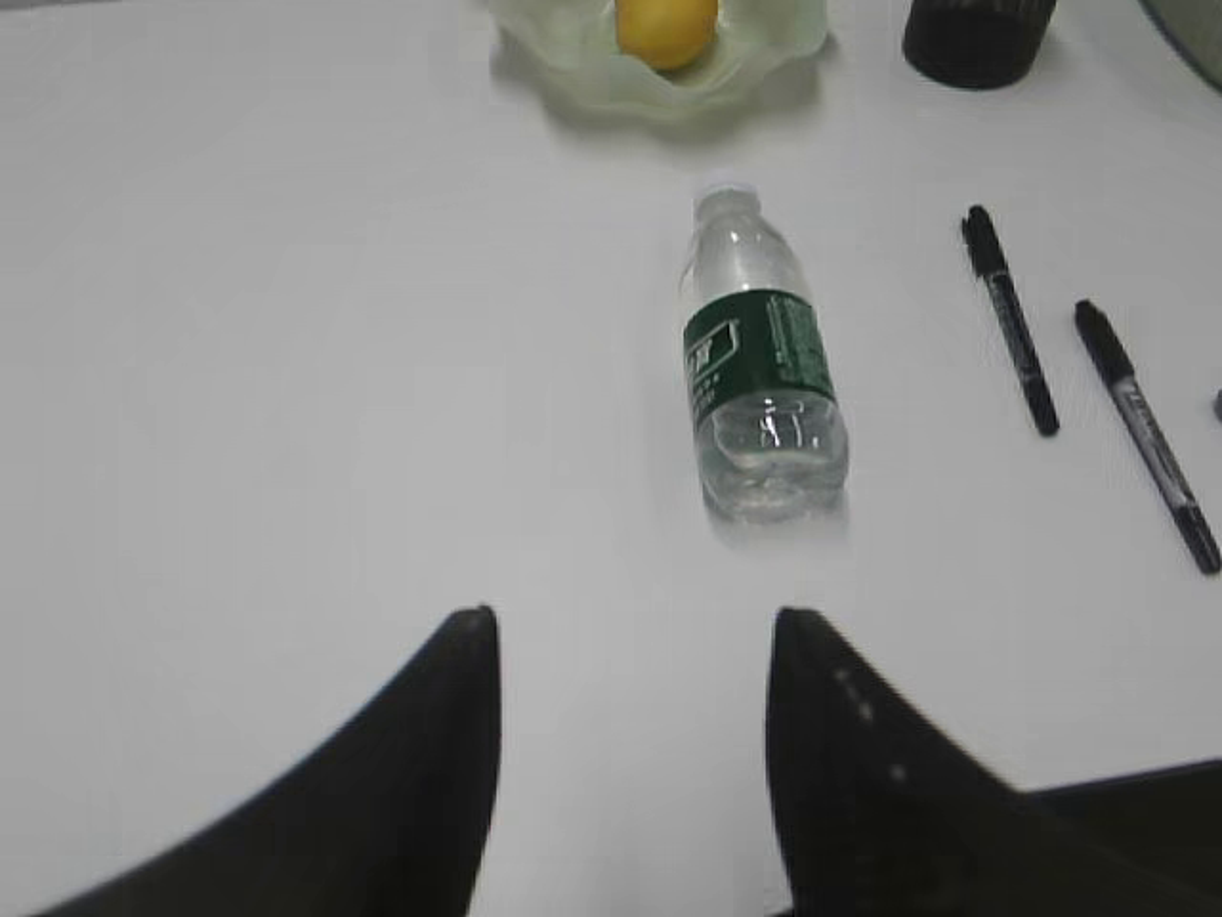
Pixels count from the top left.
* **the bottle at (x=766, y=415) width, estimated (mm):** 55
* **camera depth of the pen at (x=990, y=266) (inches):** 18.5
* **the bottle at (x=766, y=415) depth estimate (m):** 0.360
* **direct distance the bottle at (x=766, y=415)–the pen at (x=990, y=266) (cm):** 18.4
